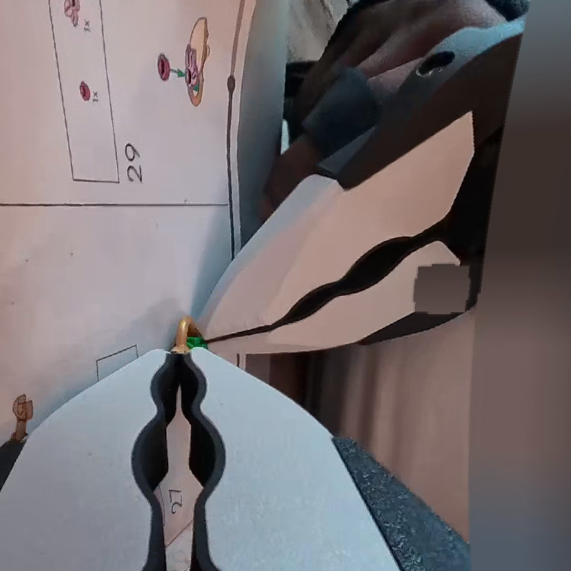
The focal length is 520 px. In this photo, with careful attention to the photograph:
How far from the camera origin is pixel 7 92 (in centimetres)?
9.8

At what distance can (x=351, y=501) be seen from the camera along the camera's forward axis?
81 mm

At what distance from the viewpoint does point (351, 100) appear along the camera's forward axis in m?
0.186

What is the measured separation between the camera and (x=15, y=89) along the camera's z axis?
0.330 feet

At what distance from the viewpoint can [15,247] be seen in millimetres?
98

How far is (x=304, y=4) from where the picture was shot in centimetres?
230.5

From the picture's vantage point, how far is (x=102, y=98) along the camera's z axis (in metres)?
0.126

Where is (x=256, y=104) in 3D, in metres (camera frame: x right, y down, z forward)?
(-0.014, -0.064, 0.214)

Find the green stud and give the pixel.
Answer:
[197,343]

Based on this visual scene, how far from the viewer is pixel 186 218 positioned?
0.533 feet
